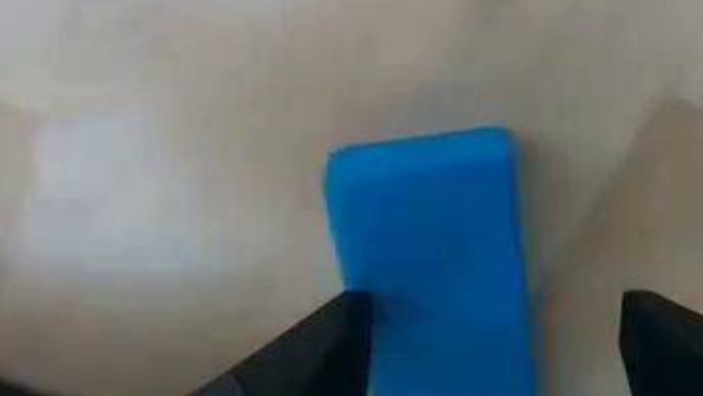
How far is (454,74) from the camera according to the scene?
4.44 inches

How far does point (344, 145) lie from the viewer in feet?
0.393

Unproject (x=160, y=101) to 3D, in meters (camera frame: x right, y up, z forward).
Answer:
(-0.033, 0.017, 0.120)

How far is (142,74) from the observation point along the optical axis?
0.118 m

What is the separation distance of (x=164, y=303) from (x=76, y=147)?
0.115ft

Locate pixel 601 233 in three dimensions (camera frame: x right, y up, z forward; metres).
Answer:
(0.048, -0.007, 0.123)

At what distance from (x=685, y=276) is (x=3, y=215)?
133 millimetres

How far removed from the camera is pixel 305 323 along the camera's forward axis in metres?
0.089

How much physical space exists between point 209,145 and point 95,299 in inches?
1.70

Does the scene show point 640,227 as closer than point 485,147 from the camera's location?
No

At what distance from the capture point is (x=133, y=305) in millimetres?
138

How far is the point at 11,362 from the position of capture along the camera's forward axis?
147 mm

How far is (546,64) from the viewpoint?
0.111 metres

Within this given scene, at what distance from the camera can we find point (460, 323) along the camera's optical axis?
111 millimetres

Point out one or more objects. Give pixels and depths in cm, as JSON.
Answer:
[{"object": "blue bar", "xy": [440, 325], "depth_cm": 11.2}]

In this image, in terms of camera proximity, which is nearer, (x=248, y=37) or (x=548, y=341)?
(x=248, y=37)

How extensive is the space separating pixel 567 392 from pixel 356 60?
3.31 inches

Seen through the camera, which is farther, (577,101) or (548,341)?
(548,341)
